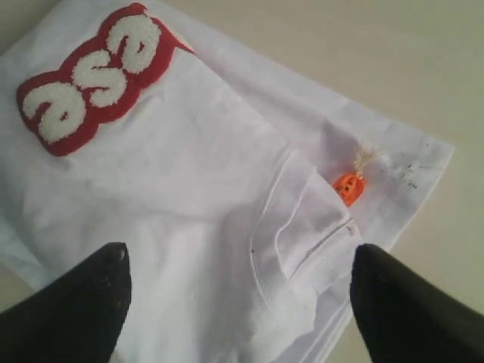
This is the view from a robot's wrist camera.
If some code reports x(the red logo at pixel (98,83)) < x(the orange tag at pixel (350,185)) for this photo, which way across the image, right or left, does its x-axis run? right
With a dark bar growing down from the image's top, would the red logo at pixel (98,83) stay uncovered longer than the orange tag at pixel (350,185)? no
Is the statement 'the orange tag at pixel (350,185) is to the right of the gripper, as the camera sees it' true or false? true
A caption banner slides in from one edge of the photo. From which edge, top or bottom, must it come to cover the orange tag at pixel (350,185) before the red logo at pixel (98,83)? bottom
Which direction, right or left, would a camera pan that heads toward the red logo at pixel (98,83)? left
